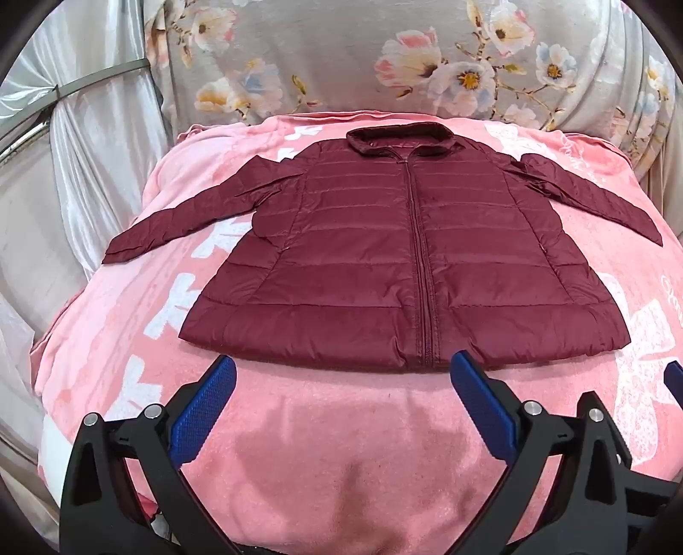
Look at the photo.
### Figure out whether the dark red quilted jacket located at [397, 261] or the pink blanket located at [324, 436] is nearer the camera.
the pink blanket

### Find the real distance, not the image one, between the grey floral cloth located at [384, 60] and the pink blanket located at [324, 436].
about 74.6 cm

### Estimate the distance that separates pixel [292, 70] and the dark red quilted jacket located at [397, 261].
about 63.3 cm

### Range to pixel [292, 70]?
about 54.2 cm

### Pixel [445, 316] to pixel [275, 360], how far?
about 16.0 cm

